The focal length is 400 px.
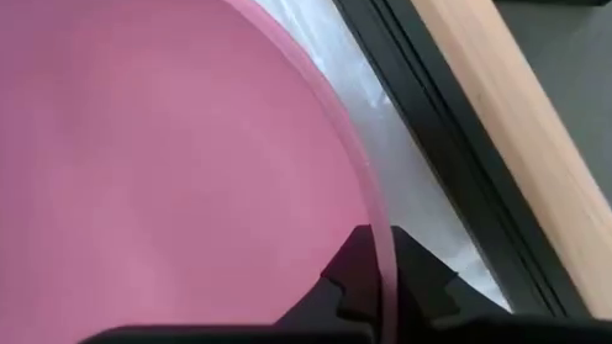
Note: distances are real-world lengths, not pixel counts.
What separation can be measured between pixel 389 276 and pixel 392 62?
0.256 ft

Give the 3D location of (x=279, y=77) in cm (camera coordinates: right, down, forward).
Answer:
(-0.6, -2.4, 10.2)

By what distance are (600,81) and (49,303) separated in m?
1.042

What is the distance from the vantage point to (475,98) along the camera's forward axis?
0.118 metres

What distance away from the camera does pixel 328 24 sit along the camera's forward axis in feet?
0.476

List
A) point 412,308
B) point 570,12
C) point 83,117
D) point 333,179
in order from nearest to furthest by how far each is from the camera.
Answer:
point 412,308, point 333,179, point 83,117, point 570,12

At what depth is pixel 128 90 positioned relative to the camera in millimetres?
123

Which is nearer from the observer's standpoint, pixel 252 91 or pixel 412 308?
pixel 412 308

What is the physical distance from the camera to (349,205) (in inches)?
4.06

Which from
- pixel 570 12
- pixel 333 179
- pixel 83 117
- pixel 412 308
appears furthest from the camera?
pixel 570 12

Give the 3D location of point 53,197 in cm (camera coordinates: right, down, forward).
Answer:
(-8.4, 0.9, 13.9)

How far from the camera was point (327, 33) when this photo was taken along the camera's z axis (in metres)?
0.146

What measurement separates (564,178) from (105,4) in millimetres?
138

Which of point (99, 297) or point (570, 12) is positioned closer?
point (99, 297)

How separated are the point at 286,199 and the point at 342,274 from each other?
0.145ft

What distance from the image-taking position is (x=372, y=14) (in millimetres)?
131

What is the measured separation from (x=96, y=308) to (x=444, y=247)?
0.122 meters

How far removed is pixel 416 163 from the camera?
139mm

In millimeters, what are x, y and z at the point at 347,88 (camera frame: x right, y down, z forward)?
(15, -30, 144)

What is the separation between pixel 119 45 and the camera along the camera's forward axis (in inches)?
4.59

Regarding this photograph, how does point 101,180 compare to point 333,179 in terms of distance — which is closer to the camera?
point 333,179

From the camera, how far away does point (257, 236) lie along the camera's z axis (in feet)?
0.404

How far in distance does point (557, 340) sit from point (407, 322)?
0.037m
